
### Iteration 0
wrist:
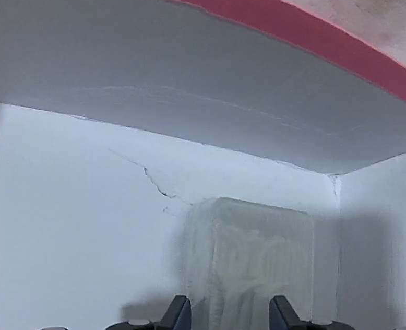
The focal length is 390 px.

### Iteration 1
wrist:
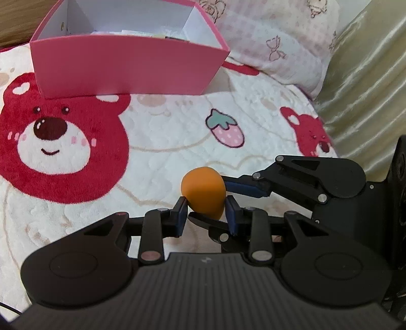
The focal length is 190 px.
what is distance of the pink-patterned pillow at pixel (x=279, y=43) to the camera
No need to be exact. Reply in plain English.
The range from the camera to the pink-patterned pillow at pixel (x=279, y=43) is 41 cm.
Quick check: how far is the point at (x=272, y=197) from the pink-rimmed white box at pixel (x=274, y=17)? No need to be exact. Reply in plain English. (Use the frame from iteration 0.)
A straight line from the point at (x=272, y=197) to the pink-rimmed white box at pixel (x=274, y=17) would be 12 cm long.
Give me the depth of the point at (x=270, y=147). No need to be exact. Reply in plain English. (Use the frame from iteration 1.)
Measured from the camera, the point at (x=270, y=147) is 34 cm away.
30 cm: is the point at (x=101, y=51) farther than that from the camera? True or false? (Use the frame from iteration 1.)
false
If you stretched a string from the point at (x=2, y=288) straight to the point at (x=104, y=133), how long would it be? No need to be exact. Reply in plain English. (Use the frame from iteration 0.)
The distance from the point at (x=2, y=288) to the point at (x=104, y=133) is 9 cm.
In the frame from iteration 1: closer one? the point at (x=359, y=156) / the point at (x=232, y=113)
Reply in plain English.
Comparing the point at (x=359, y=156) with the point at (x=232, y=113), the nearer to the camera is the point at (x=232, y=113).
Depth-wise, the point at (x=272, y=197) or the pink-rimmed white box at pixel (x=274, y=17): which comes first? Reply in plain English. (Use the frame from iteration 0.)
Out of the point at (x=272, y=197) and the pink-rimmed white box at pixel (x=274, y=17), closest to the camera is the pink-rimmed white box at pixel (x=274, y=17).
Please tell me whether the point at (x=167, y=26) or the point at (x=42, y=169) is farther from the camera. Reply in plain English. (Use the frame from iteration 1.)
Seen from the camera, of the point at (x=167, y=26) and the point at (x=42, y=169) the further one is the point at (x=167, y=26).
